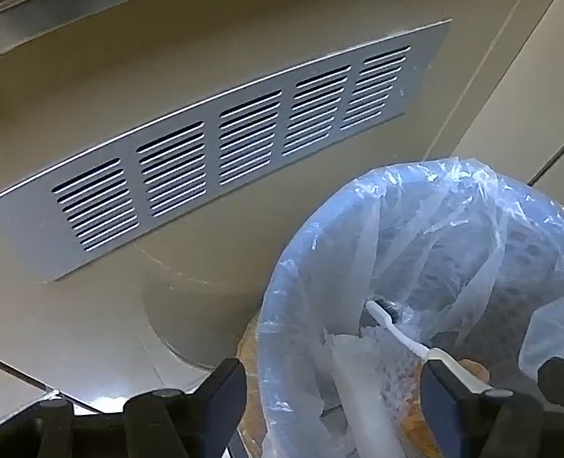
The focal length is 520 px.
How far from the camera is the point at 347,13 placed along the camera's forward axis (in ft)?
0.640

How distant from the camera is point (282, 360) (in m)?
0.261

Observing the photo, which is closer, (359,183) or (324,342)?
(359,183)

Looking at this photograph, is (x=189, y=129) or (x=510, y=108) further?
(x=510, y=108)

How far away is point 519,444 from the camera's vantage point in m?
0.076

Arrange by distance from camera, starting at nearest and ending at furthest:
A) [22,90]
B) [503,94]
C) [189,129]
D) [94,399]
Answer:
[22,90] → [189,129] → [503,94] → [94,399]

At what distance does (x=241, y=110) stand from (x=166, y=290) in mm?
156

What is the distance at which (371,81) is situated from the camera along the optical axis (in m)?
0.254

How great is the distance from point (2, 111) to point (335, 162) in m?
0.213

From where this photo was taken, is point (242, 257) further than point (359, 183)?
Yes

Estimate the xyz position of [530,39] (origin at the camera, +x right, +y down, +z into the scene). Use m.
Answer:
(0.167, -0.132, 0.309)

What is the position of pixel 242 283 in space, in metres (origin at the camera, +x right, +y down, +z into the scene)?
(-0.031, 0.042, 0.398)

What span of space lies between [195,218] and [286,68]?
105 mm

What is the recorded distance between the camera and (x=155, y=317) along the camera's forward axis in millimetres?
357

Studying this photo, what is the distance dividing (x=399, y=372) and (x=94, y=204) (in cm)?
26.0

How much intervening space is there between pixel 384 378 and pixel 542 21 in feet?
0.916

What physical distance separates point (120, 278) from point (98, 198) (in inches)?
3.35

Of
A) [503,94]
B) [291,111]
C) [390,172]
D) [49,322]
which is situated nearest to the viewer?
[291,111]

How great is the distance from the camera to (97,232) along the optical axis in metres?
0.231

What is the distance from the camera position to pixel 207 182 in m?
0.250

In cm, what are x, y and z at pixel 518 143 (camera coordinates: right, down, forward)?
(18.1, -6.7, 36.8)

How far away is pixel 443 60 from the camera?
0.897 ft

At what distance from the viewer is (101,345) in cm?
34.4
